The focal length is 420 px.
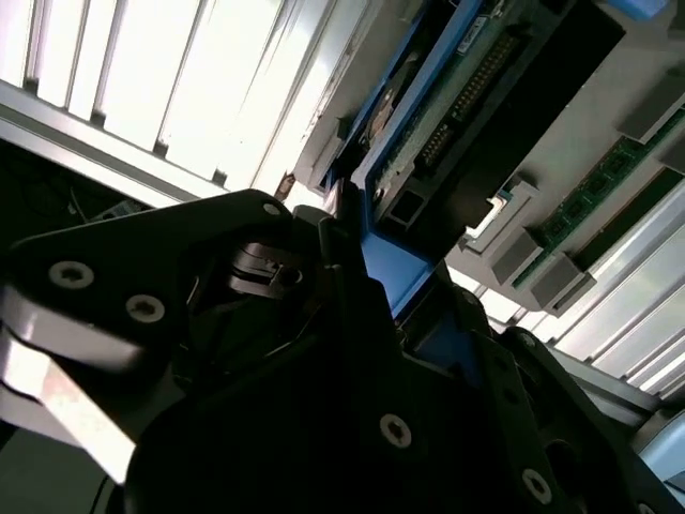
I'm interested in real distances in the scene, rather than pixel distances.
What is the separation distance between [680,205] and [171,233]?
1.046 ft

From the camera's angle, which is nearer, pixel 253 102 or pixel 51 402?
pixel 51 402

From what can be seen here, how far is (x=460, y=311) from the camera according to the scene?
11.6cm

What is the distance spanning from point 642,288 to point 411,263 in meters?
0.271

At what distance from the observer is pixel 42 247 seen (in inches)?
2.74

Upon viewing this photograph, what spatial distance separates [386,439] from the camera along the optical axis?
6.3 centimetres

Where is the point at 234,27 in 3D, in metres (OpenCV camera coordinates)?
(-0.058, -0.124, 0.229)

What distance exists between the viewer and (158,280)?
0.075 meters

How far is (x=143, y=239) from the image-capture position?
0.082 meters

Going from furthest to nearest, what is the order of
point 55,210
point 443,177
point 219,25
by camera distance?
point 55,210 → point 219,25 → point 443,177

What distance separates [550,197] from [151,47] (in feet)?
0.828

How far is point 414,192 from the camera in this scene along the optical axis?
0.120 meters

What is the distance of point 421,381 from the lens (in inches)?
3.43

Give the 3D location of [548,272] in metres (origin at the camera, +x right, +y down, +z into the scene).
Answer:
(0.140, 0.012, 0.285)

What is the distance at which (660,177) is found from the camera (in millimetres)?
250

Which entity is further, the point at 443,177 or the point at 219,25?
the point at 219,25

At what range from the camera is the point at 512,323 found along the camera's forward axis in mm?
328

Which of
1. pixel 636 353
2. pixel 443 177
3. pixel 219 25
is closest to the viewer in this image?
pixel 443 177

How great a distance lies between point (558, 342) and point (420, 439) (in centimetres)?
31.5

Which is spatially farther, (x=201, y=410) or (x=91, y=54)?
(x=91, y=54)

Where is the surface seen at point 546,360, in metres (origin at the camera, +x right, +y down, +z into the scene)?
(0.056, 0.029, 0.115)
